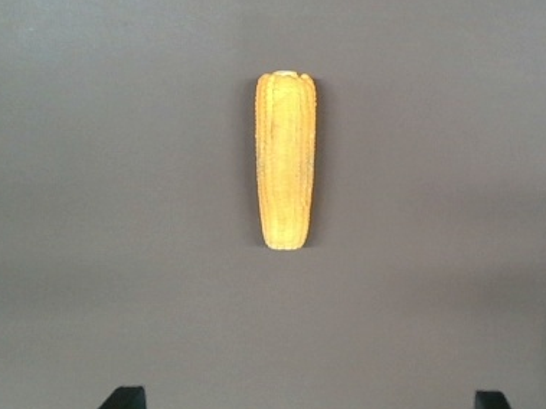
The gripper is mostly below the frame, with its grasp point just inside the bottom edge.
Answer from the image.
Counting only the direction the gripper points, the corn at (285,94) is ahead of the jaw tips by 30.9 cm.
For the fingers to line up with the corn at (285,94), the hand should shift 4.1 cm to the left.
